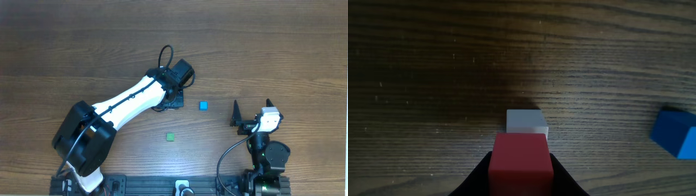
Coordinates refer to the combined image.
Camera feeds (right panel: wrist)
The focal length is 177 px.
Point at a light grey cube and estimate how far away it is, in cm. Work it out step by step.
Location: (525, 122)
Endpoints: (506, 122), (547, 124)
Size in the image = sqrt((547 - 506)**2 + (124 - 122)**2) = 41 px
Actual size ~ 2.5 cm
Depth = focal length * actual size / size in the image = 177 * 2.5 / 41 = 10.8 cm
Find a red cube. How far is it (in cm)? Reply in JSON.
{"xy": [520, 150], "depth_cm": 8.3}
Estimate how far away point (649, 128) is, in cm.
14.4
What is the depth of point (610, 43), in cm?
11.9
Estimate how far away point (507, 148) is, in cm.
8.4
